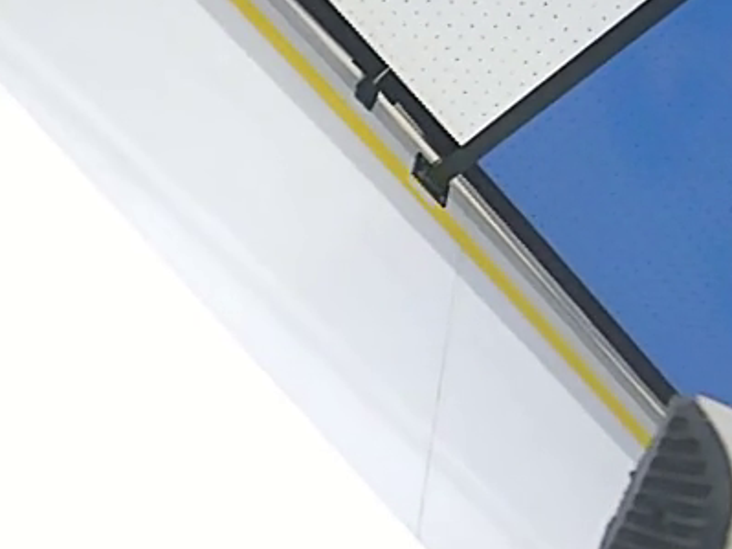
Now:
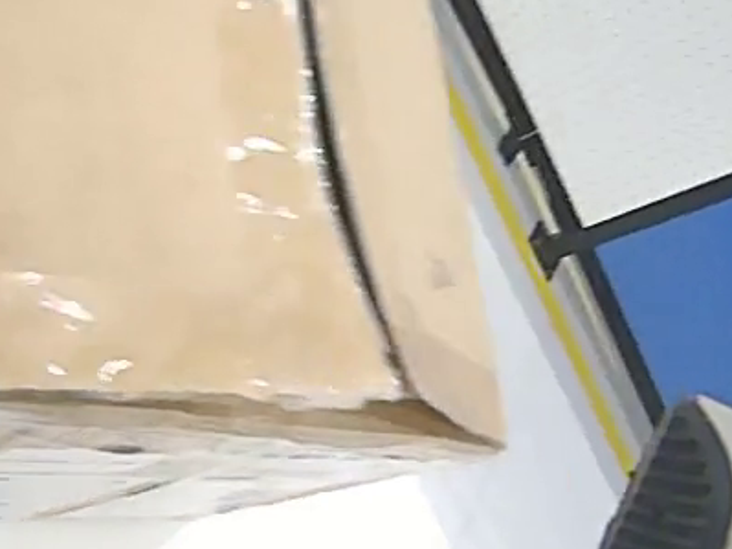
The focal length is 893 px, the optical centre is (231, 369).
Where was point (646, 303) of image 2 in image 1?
[541, 199]
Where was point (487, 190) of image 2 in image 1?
[360, 140]
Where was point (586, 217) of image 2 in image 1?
[460, 135]
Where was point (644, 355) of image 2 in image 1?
[563, 254]
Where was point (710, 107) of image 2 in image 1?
out of view
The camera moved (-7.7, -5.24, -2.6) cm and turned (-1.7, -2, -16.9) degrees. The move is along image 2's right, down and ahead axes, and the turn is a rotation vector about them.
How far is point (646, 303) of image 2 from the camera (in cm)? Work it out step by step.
Match in image 1: (541, 199)
Lens distortion: too large to triangulate
Estimated depth ≈ 237.6 cm
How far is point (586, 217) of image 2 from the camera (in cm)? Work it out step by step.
Match in image 1: (460, 135)
Lens distortion: too large to triangulate
Estimated depth ≈ 234.6 cm
